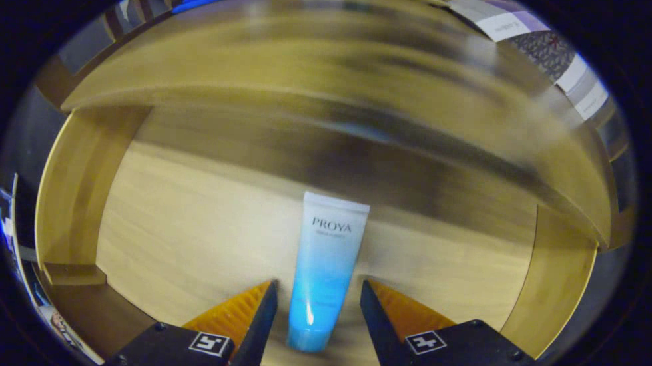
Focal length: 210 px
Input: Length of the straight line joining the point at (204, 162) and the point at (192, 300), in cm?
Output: Taking depth into account, the point at (204, 162) and the point at (192, 300) are 15.4 centimetres apart.
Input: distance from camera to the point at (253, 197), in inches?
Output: In camera coordinates, the point at (253, 197) has a depth of 6.8 inches.
